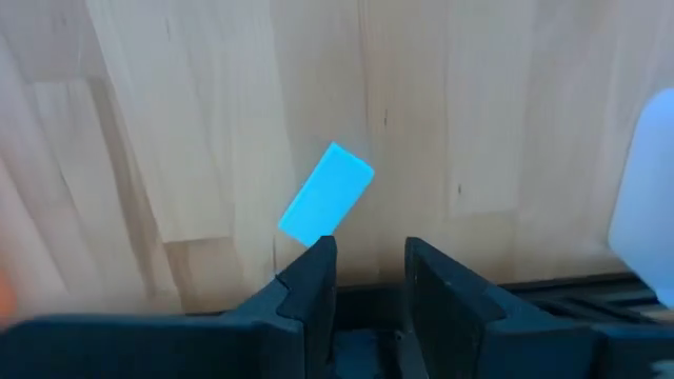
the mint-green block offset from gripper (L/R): Left: 1.9 cm
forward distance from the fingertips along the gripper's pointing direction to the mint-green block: 9.9 cm
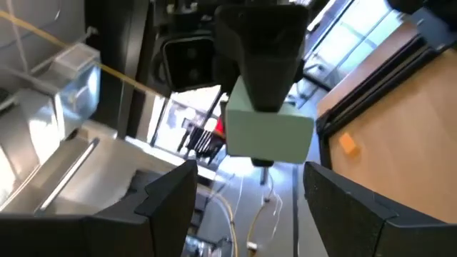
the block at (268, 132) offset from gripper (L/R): Right: 0.8 cm
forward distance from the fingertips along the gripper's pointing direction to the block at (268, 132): 1.1 cm
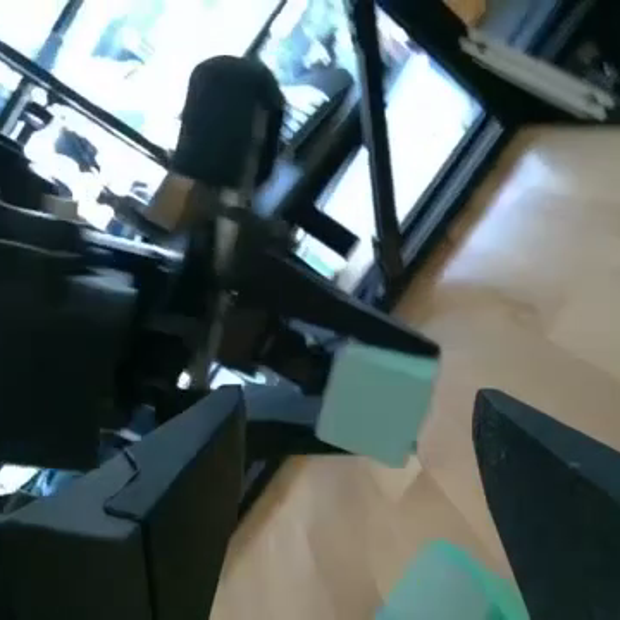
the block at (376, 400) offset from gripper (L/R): Right: 1.0 cm
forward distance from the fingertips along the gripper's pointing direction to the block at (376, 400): 6.1 cm
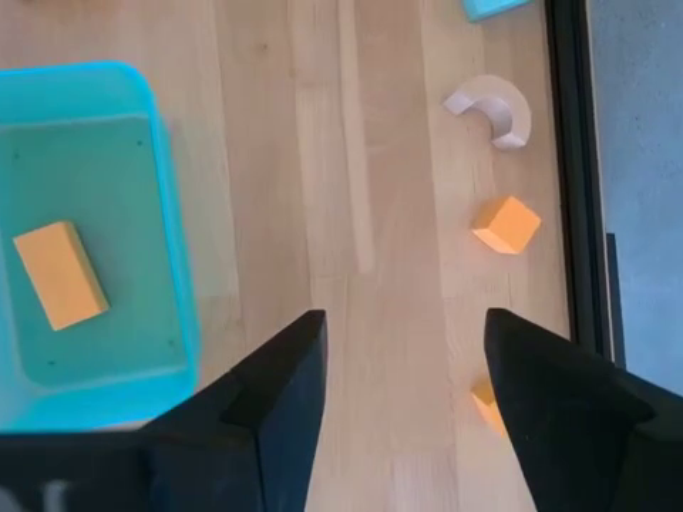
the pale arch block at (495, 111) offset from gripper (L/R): Right: 8.3 cm
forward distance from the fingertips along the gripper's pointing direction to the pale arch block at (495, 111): 24.4 cm
